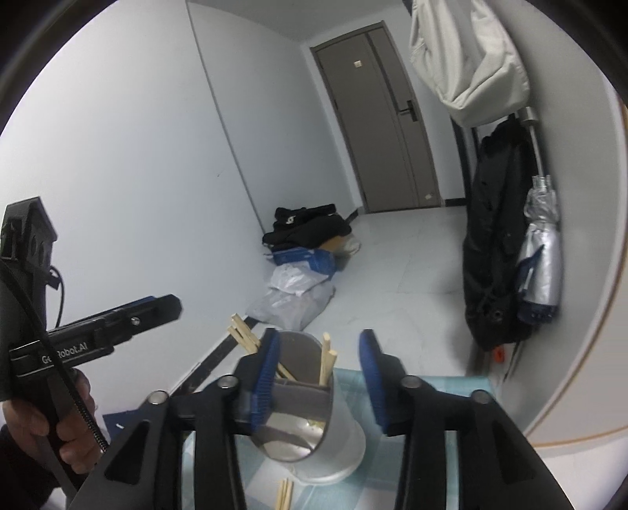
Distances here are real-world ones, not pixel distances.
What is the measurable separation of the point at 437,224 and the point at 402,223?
0.347m

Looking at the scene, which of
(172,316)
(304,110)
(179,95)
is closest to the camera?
(172,316)

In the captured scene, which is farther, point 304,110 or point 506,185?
point 304,110

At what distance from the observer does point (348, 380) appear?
0.368 metres

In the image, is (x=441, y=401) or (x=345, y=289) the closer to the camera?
(x=441, y=401)

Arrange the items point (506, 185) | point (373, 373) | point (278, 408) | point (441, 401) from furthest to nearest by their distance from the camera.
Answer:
point (506, 185) → point (278, 408) → point (373, 373) → point (441, 401)

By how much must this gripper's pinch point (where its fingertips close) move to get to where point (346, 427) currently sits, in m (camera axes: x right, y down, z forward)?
(0.025, 0.123, 0.082)

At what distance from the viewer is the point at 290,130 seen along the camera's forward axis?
1.678 m

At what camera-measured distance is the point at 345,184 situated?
2.438 m

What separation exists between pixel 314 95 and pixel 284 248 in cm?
174.5

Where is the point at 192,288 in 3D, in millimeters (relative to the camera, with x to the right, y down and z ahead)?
(-625, 78, 1057)

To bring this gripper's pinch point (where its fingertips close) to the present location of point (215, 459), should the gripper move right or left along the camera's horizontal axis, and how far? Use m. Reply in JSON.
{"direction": "left", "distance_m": 0.029}

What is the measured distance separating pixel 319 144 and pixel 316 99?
1.838 feet

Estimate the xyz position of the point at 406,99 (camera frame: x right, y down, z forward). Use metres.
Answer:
(0.795, -1.626, 1.743)

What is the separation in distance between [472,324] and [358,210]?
7.695ft

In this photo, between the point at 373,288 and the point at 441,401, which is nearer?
the point at 441,401

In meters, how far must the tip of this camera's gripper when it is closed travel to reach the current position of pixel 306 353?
0.112

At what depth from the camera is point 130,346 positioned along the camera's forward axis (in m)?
0.765

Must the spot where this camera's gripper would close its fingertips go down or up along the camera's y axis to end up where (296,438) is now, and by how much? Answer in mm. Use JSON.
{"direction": "down", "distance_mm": 122}

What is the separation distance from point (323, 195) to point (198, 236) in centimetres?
127.0

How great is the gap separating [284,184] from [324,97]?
4.223 ft

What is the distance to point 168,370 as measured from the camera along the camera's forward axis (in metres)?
0.912

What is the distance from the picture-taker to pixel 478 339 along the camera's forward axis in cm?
43.1

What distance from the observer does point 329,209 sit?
1659mm

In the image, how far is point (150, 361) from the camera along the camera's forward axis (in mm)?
838

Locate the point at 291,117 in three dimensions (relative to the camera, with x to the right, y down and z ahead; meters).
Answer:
(-0.243, -1.282, 1.691)

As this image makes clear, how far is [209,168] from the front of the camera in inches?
43.68
